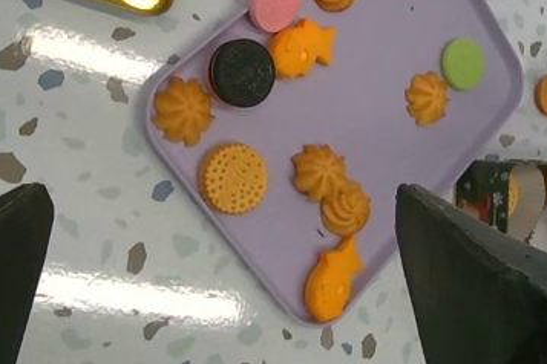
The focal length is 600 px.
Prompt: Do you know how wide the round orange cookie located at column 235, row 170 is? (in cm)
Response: around 4.8 centimeters

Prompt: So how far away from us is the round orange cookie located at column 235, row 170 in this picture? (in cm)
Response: around 39.7 centimeters

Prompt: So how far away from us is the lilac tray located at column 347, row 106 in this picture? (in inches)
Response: around 17.9 inches

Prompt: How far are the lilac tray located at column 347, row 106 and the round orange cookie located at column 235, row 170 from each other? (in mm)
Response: around 109 millimeters

